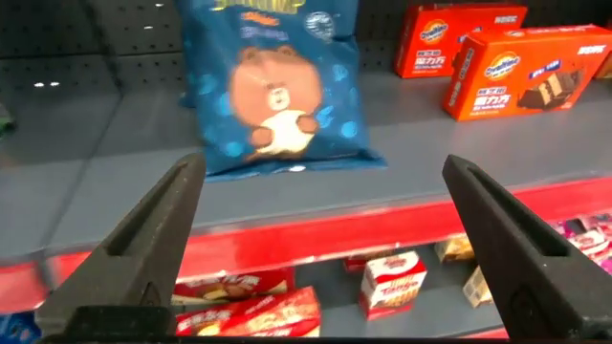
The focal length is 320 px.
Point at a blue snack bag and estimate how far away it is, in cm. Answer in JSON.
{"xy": [273, 53], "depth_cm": 28.1}
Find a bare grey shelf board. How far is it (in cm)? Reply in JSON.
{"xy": [545, 148], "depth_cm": 37.6}
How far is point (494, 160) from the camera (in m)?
0.356
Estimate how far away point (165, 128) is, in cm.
38.4
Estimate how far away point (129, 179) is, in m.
0.315
